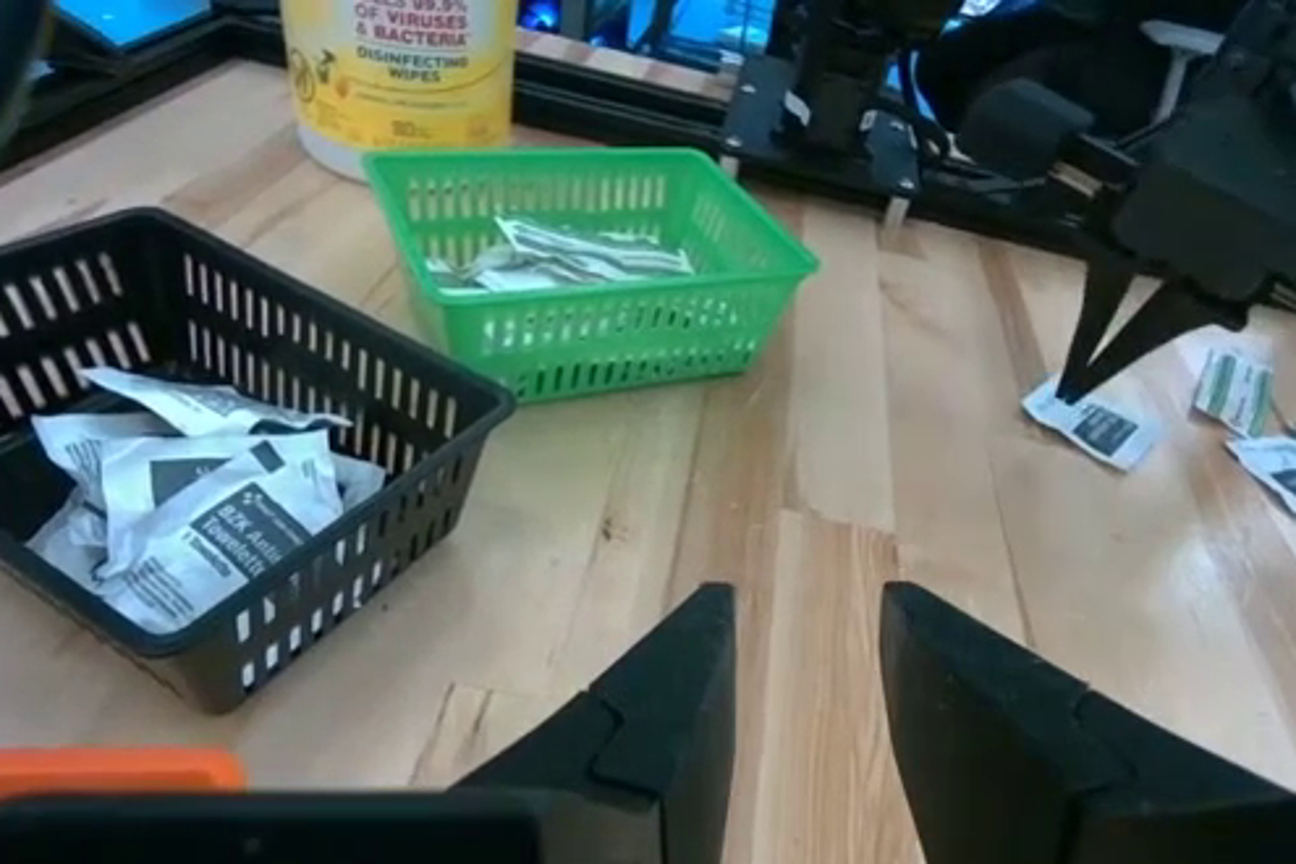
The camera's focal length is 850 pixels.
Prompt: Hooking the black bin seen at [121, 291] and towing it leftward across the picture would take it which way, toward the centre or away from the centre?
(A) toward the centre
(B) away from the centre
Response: (B)

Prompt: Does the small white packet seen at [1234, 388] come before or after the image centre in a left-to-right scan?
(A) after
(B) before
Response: (A)

